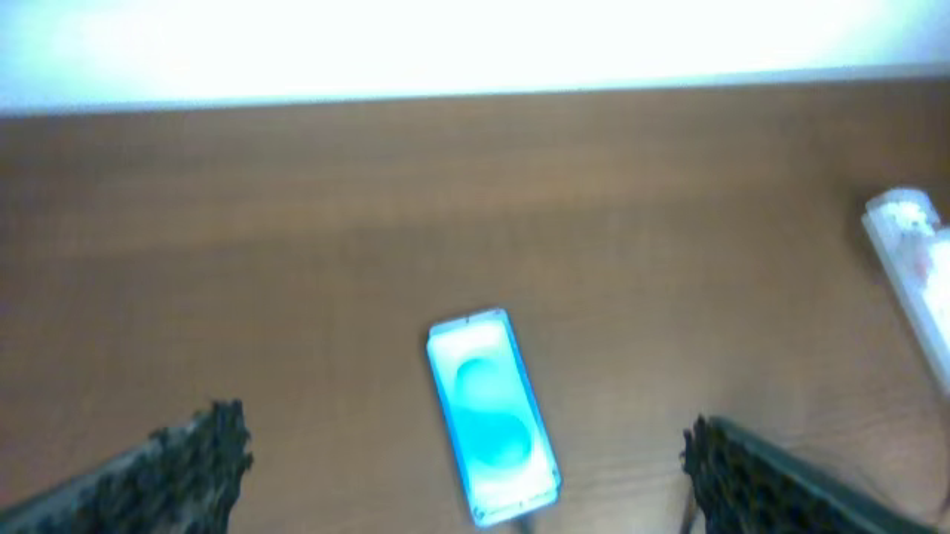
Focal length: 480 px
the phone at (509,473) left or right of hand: right
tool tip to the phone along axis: 20 cm
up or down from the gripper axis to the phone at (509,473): down
